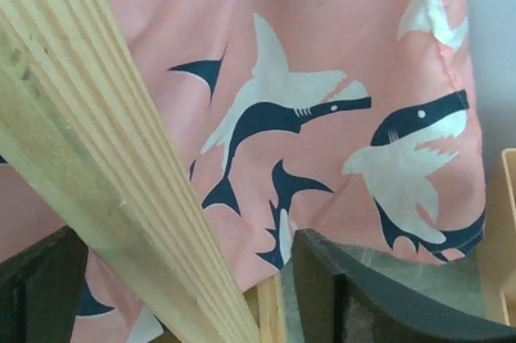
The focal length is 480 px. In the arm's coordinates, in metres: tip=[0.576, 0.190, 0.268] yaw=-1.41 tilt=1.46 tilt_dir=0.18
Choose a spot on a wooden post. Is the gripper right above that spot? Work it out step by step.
Wooden post: pixel (62, 105)
Spot straight below the gripper: (189, 240)
Gap right in the image ≈ -0.005 m
Gap up in the image ≈ -0.007 m, after correcting for the viewing angle (in raw pixels, the point is above the landing spot)
Image right, in the arm's axes = (cos(yaw), sin(yaw)) = (cos(-1.41), sin(-1.41)) = (0.160, -0.987)
Image up, in the arm's axes = (-sin(yaw), cos(yaw)) = (0.987, 0.160)
Move = gap right * image right + gap up * image up = -0.005 * (0.160, -0.987) + (-0.007) * (0.987, 0.160) = (-0.008, 0.004) m
Goal = tip + move = (0.576, 0.190) + (-0.008, 0.004) = (0.568, 0.194) m
Length of the move = sqrt((-0.008)^2 + 0.004^2) = 0.009 m
Lined up (within 0.02 m)? 0.009 < 0.02, so yes
